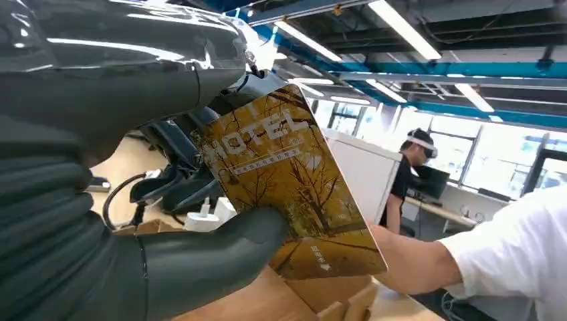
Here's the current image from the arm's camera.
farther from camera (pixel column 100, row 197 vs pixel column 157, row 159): pixel column 157, row 159
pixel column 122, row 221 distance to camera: 0.485 m
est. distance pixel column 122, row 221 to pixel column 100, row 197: 0.111 m
